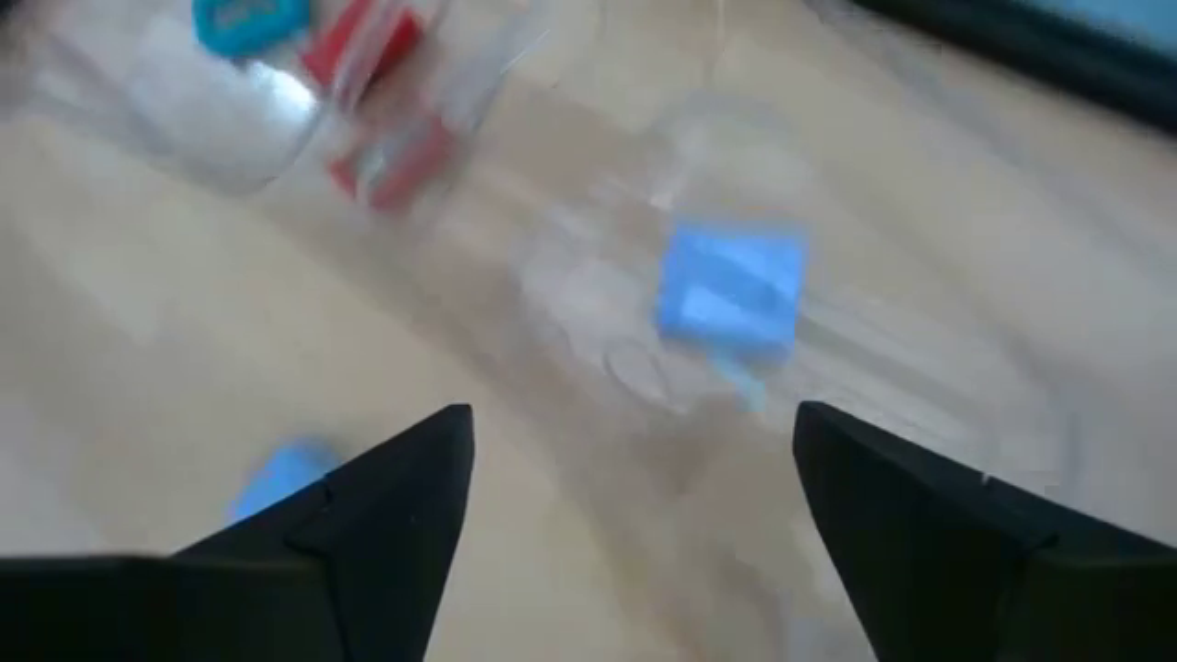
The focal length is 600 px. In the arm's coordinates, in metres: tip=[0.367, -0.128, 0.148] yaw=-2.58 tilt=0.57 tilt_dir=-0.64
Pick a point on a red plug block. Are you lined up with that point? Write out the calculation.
Red plug block: at (320, 57)
Going straight down, the gripper lands at: (693, 429)
Gap right in the picture ≈ -0.189 m
Gap up in the picture ≈ 0.193 m
Picture right, in the arm's axes = (cos(yaw), sin(yaw)) = (cos(-2.58), sin(-2.58)) = (-0.846, -0.533)
Picture up, in the arm's axes = (-sin(yaw), cos(yaw)) = (0.533, -0.846)
Move = gap right · picture right + gap up · picture up = -0.189 · (-0.846, -0.533) + 0.193 · (0.533, -0.846) = (0.263, -0.063) m
New position = tip + move = (0.367, -0.128) + (0.263, -0.063) = (0.630, -0.191) m
Length of the move = √(0.263² + (-0.063)²) = 0.270 m
Lined up (within 0.02 m)? 0.270 ≥ 0.02, so no
